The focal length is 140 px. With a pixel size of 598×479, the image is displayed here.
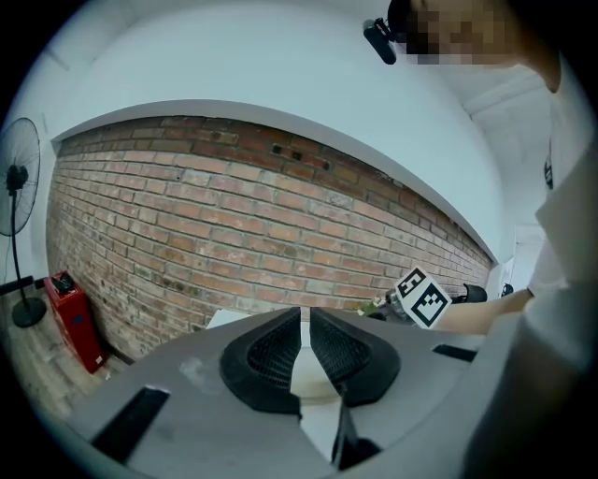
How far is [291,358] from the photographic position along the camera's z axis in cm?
8.9

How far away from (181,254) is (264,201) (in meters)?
0.361

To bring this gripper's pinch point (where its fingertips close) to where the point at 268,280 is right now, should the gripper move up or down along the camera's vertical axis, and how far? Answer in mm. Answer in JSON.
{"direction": "down", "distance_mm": 94}

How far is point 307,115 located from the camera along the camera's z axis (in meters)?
0.334

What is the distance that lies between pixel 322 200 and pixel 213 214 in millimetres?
391

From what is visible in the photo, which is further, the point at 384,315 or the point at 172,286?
the point at 172,286

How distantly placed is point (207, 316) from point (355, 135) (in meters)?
0.825

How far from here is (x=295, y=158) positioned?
47.5 centimetres

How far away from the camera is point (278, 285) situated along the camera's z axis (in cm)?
49.5

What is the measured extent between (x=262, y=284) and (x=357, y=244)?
399mm

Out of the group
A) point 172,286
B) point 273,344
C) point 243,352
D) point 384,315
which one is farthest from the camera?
point 172,286

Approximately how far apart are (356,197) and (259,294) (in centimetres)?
52.6

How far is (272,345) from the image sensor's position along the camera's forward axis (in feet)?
0.234

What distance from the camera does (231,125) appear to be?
41.5cm

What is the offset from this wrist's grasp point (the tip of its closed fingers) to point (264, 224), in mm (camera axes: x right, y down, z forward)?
(-130, -105, 362)

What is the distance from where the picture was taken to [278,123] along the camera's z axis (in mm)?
382

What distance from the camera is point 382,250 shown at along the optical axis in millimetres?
575

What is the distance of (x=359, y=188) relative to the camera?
1.748ft

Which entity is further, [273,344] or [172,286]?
[172,286]

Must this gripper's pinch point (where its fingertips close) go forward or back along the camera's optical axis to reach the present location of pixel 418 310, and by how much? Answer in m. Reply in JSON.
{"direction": "forward", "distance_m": 0.046}

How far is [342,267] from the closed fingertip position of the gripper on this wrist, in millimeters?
461

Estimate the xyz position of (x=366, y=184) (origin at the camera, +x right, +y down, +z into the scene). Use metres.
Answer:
(0.276, -0.227, 0.538)

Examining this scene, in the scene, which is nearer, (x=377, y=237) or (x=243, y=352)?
(x=243, y=352)

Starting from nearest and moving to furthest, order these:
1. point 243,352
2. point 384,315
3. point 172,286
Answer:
point 243,352
point 384,315
point 172,286

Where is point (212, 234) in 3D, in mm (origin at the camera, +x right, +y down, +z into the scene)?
(-302, -16, 438)

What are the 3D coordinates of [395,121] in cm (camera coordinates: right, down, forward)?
(36.9, -45.9, 39.0)

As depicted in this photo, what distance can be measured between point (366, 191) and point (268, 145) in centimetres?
42.5
